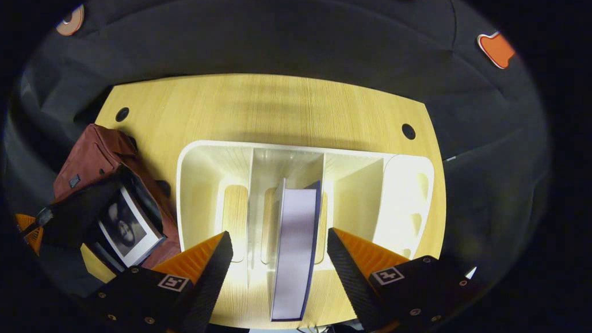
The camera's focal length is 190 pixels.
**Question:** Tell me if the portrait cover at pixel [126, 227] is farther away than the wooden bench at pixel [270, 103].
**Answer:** No.

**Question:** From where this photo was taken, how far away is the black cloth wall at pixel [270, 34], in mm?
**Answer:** Around 247 millimetres.

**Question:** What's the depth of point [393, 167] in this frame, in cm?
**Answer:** Around 22.0 centimetres.

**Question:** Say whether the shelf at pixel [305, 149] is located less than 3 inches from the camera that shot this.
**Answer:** No.

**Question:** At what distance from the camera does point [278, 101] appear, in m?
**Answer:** Around 0.422 metres.

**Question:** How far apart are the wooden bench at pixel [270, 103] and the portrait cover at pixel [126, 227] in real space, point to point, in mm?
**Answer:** Around 467 millimetres.

